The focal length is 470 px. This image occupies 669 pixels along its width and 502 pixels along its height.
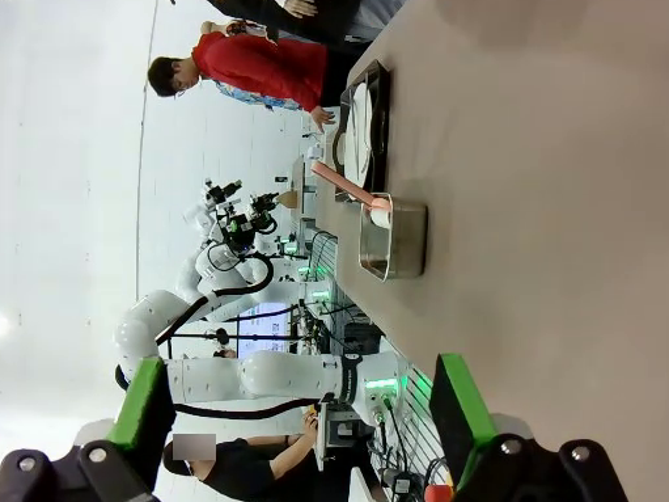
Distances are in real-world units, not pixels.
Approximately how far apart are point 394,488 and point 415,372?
276 mm

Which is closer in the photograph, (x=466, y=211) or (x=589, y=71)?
(x=589, y=71)

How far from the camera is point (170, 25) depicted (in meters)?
4.271

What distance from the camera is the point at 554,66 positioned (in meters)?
0.363

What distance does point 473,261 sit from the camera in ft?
1.702

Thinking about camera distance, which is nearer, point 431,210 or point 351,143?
point 431,210

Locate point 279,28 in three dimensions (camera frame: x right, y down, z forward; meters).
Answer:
(-0.230, -0.956, 1.871)

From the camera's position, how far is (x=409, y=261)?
0.656m

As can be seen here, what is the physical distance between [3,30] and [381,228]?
16.448 feet

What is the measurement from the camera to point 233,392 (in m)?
1.113

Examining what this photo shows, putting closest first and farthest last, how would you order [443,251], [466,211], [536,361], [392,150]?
1. [536,361]
2. [466,211]
3. [443,251]
4. [392,150]

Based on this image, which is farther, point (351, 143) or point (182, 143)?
point (182, 143)

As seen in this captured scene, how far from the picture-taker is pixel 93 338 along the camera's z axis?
438.7 cm

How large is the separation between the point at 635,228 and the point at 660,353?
84 millimetres

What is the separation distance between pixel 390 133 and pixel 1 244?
15.308 ft

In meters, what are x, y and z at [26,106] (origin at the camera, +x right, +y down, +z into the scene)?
(-3.074, -1.435, 3.885)

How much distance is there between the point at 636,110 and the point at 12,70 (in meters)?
5.218

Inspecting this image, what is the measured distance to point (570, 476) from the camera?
0.084m

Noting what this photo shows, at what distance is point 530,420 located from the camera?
0.381 meters

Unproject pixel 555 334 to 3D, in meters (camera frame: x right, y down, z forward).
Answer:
(0.184, 0.070, 0.361)

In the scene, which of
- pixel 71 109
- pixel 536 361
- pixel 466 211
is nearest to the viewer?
pixel 536 361

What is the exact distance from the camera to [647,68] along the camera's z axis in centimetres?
25.4

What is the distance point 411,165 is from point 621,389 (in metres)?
0.523
